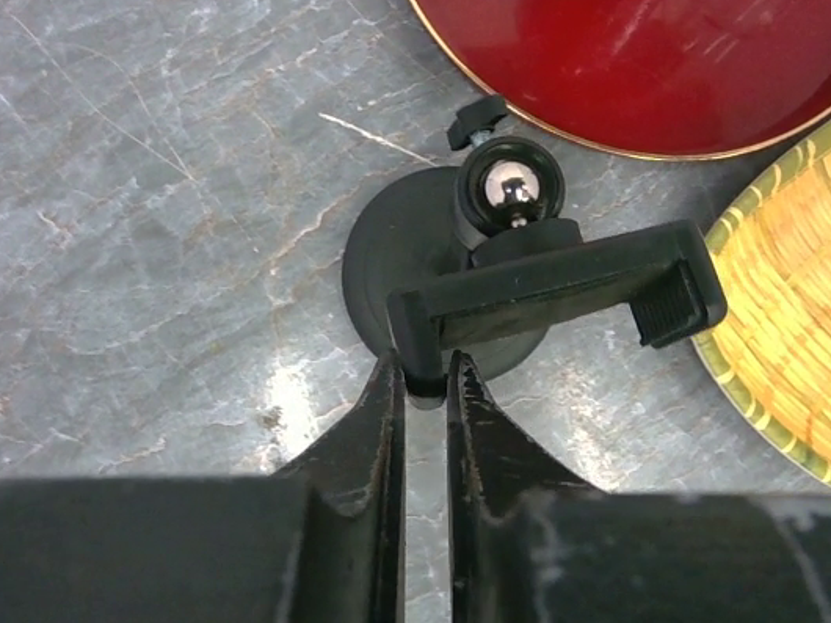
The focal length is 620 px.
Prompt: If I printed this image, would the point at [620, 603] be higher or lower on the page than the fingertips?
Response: lower

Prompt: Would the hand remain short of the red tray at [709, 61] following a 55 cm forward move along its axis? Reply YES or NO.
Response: NO

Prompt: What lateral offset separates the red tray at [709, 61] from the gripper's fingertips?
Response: right 0.153 m

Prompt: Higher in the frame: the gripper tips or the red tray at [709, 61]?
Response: the red tray at [709, 61]

